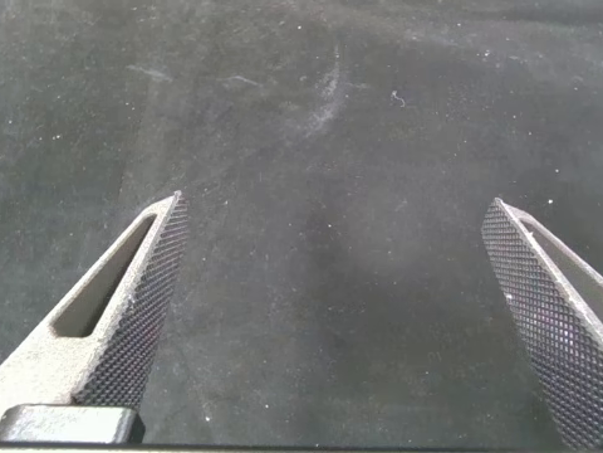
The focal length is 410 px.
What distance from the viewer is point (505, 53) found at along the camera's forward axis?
0.253 meters

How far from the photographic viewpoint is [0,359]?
178mm

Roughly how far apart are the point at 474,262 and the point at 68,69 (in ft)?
0.841

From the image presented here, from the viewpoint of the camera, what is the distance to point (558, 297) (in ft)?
0.309

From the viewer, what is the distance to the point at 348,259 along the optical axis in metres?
0.196

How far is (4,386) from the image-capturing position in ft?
0.242

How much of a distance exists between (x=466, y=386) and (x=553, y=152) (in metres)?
0.137

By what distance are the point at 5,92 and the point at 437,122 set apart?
25.2 cm

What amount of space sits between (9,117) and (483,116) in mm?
270

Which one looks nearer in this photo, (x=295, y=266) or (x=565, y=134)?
(x=295, y=266)

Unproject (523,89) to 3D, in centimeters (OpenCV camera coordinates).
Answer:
(13.2, -8.1, 24.0)

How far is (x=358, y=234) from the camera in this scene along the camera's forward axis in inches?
7.94

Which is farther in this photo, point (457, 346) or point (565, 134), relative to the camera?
point (565, 134)

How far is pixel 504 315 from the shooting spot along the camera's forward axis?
0.185m

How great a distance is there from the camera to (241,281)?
7.57 inches

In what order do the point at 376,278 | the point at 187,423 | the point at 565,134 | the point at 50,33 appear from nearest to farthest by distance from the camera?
the point at 187,423 → the point at 376,278 → the point at 565,134 → the point at 50,33

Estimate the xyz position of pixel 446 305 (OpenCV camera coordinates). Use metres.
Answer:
(0.067, 0.036, 0.187)

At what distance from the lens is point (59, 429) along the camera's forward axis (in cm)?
6.6

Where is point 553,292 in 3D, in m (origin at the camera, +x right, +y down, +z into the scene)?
(0.060, 0.016, 0.096)

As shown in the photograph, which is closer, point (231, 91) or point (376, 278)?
point (376, 278)

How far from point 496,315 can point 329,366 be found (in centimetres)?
8.0

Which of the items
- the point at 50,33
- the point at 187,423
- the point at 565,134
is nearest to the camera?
the point at 187,423
